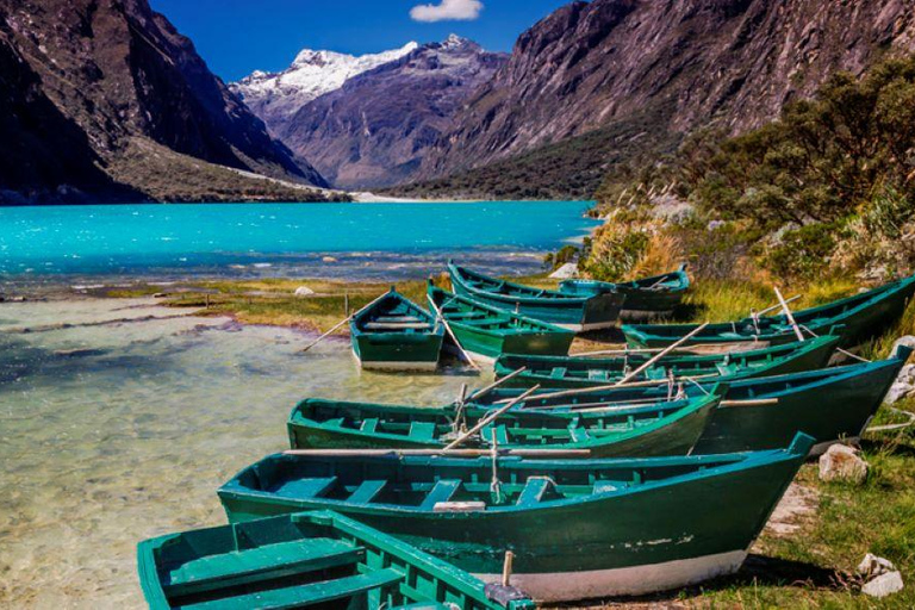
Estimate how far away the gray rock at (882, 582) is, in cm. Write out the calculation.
Endpoints: (861, 592), (902, 578)
Real span ≈ 37.4 cm
Apparent span = √((902 − 861)² + (592 − 578)²) = 43 px
Focal length ≈ 690 px
Distance from the camera = focal length × real span ÷ apparent span = 690 × 37.4 ÷ 43 = 600.1 cm
